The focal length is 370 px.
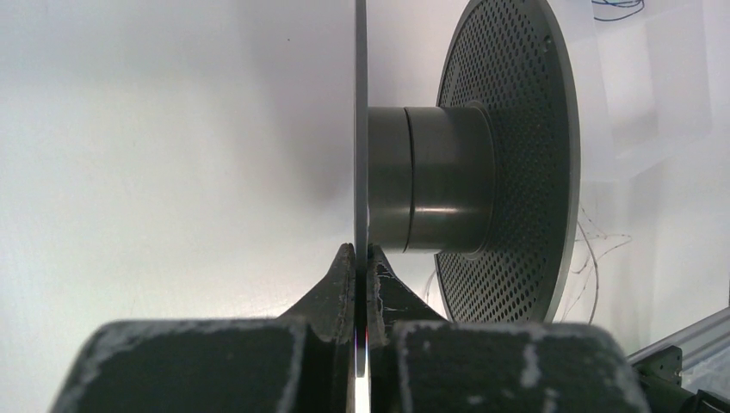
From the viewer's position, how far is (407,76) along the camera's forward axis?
0.323m

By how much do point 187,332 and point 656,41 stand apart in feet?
1.950

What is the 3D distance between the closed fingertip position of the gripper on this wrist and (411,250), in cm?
3.8

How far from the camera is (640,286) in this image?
1.617ft

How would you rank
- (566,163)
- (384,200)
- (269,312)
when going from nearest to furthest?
(566,163) < (384,200) < (269,312)

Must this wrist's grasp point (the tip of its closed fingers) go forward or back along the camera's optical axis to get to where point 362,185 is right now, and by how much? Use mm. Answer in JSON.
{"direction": "back", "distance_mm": 28}

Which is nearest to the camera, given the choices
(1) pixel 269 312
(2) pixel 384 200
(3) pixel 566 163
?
(3) pixel 566 163

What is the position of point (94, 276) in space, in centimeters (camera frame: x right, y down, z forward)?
(-18.5, 4.7, 24.9)

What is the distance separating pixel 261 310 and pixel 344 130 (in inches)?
6.35

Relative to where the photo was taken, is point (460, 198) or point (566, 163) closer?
point (566, 163)

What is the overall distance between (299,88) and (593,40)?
0.908ft

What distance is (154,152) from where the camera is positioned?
10.02 inches

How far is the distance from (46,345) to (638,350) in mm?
657

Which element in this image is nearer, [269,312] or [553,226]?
[553,226]

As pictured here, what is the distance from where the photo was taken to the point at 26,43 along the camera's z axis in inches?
8.73

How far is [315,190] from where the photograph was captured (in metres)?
0.303

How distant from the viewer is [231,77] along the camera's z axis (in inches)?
10.56

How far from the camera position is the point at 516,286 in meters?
0.147

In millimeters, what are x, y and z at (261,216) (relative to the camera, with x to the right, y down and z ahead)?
(-82, 7, 288)

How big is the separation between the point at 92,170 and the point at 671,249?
26.35 inches

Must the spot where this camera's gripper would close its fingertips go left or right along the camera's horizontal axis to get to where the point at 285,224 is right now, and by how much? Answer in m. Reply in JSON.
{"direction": "left", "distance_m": 0.064}

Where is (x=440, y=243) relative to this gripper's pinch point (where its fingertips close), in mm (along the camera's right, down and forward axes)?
(37, 0, 27)

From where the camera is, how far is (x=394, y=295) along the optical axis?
0.302ft

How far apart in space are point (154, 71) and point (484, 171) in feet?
0.745

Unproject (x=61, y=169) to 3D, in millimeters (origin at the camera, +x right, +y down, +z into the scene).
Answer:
(-196, -25, 235)

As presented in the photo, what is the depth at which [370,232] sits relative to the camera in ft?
0.549

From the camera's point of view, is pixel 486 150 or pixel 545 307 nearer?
pixel 545 307
